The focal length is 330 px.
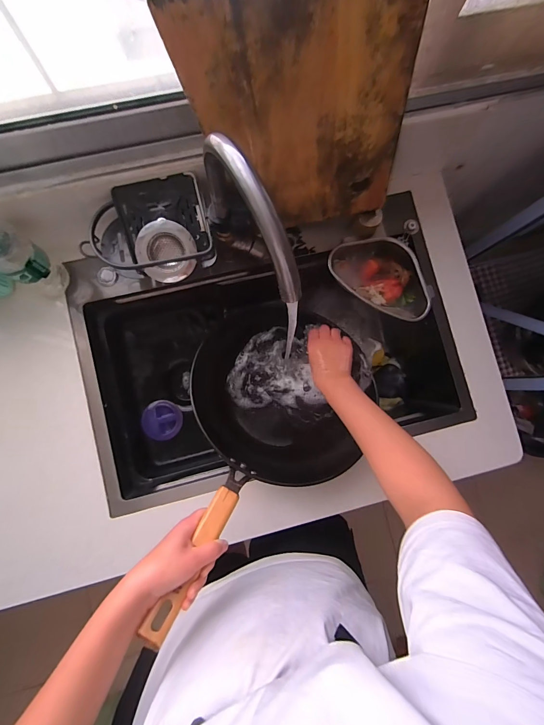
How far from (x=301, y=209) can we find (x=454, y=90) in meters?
0.262

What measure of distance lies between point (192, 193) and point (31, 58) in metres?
0.236

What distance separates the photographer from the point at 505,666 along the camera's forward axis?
196 millimetres

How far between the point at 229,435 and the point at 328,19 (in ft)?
1.658

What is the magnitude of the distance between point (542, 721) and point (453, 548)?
128 millimetres

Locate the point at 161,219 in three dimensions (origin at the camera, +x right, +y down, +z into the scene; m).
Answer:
(-0.160, -0.209, 0.474)

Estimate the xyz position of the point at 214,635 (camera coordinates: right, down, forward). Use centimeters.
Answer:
(-6.6, 31.8, 37.9)

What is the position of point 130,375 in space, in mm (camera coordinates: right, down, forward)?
(-293, 26, 672)

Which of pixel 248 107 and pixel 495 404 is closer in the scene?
pixel 248 107

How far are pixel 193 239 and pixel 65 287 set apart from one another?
26.7 centimetres

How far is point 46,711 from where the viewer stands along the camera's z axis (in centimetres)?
28.6

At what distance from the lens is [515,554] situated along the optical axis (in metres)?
1.358

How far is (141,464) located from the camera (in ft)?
2.053

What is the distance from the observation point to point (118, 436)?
1.932 feet

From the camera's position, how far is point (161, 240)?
0.486 m

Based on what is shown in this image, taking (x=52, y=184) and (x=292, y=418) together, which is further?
(x=292, y=418)

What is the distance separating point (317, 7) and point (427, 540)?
1.645 feet

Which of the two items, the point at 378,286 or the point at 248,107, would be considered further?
the point at 378,286

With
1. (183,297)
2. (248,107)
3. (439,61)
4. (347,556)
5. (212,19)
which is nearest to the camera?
(212,19)

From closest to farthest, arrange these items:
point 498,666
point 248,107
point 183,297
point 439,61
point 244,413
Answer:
point 498,666, point 248,107, point 439,61, point 244,413, point 183,297

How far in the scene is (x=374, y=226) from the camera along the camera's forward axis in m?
0.591

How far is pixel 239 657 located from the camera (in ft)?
1.097

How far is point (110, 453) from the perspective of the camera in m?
0.565
